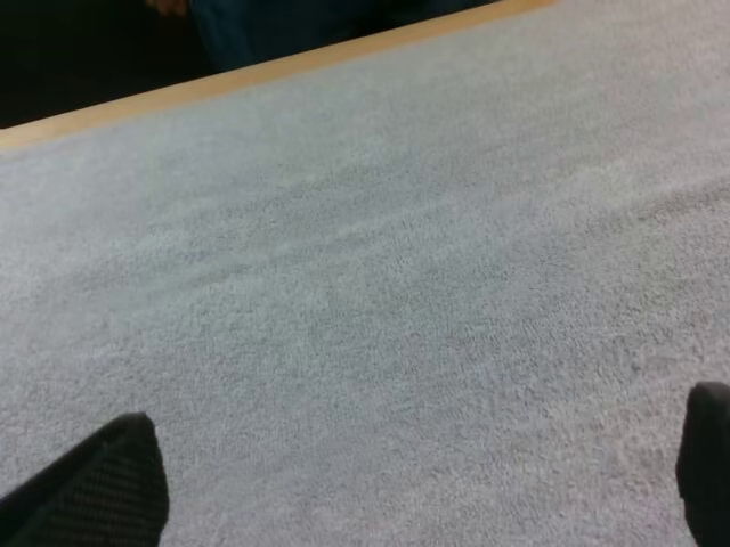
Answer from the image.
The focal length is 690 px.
| distance from camera to the point at (94, 271) | 392 mm |
| the point at (454, 481) distance to camera | 277 mm |
| the point at (124, 170) depth (from camera) | 453 mm |
| estimated depth of the point at (610, 479) | 271 mm |
